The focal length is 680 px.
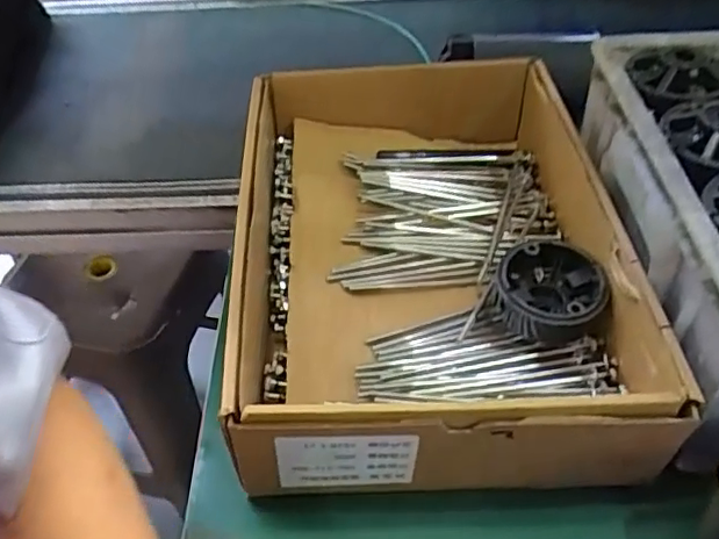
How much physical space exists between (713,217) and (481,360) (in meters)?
0.166

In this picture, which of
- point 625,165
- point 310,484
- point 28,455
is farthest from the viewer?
point 625,165

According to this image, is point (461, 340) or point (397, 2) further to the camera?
point (397, 2)

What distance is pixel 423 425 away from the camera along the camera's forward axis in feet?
1.224

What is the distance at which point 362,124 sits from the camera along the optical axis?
660 millimetres

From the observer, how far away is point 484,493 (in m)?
0.435

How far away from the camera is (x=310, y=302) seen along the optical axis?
0.505 metres

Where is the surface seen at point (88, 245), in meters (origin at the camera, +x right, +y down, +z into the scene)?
(-0.284, -0.025, 0.696)

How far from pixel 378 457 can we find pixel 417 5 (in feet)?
2.806

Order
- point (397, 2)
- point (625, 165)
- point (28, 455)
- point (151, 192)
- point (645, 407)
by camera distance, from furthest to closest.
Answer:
point (397, 2) > point (151, 192) > point (625, 165) > point (645, 407) > point (28, 455)

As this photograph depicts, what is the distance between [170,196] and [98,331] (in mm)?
401

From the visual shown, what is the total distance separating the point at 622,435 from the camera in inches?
15.02

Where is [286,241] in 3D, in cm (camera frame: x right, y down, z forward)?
(-6.0, -2.3, 54.9)

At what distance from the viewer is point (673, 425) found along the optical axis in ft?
1.242

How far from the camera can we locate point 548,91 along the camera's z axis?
63.6cm

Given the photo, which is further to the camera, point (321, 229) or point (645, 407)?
point (321, 229)

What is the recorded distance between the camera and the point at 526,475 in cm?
42.1

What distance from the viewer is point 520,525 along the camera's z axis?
0.419 m

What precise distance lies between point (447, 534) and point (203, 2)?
857 mm

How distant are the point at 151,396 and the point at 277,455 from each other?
649 millimetres

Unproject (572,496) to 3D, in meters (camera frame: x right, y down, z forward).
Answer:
(0.133, 0.142, 0.433)

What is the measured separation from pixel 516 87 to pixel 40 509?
51.9 cm

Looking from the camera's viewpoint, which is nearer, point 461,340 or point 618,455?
point 618,455
